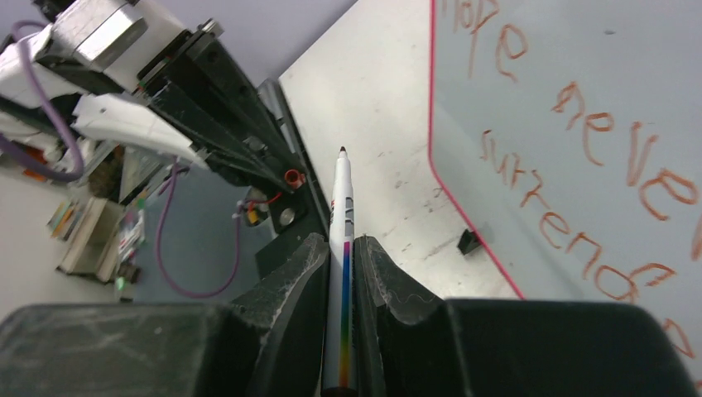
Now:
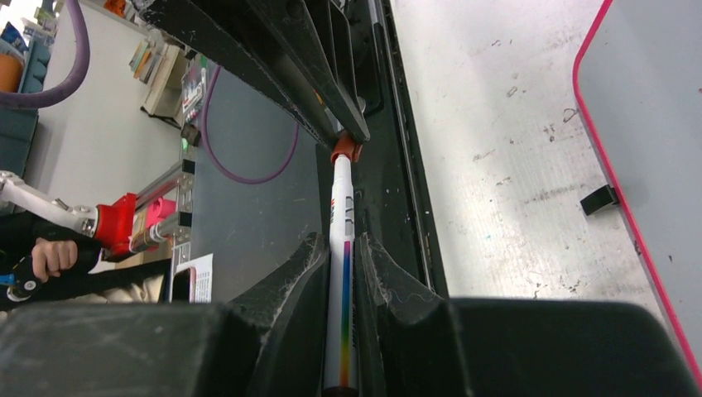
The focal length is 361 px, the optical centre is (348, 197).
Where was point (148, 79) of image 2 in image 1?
[69, 236]
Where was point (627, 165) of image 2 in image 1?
[473, 213]
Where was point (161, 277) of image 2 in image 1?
out of view
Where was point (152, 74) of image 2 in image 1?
[74, 230]
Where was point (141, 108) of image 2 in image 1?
[58, 268]
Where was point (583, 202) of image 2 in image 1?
[459, 247]
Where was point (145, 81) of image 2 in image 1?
[65, 238]
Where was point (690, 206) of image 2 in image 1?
[504, 225]
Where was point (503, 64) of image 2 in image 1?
[389, 168]
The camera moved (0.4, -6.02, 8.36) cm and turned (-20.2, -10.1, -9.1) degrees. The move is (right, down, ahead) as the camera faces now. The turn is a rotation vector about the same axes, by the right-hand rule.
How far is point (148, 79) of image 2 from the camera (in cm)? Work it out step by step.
Match in image 1: (69, 236)
Lens distortion: small
With the camera's turn undone = (69, 236) rotated by (20.2, 10.1, 9.1) degrees = (157, 72)
Disparity in x = 157 - 148 = 9 px, too small to triangulate
Estimated depth ≈ 253.1 cm
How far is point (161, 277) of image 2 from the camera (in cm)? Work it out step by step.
Match in image 1: out of view, so can't triangulate
Estimated depth ≈ 91.3 cm
